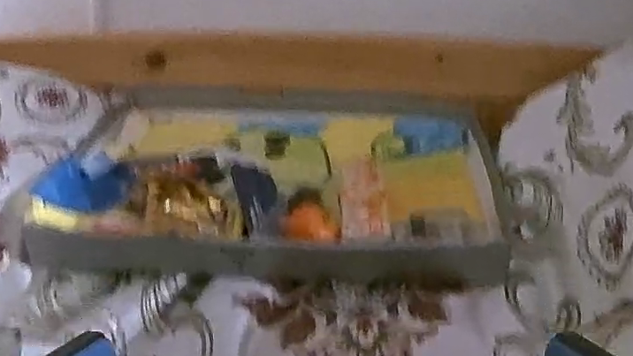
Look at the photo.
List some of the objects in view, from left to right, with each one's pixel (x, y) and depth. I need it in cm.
1. dark blue object: [256, 193]; 51.3 cm
2. colorful painting: [307, 178]; 58.0 cm
3. orange ball: [308, 222]; 44.4 cm
4. gray shallow box: [484, 261]; 42.9 cm

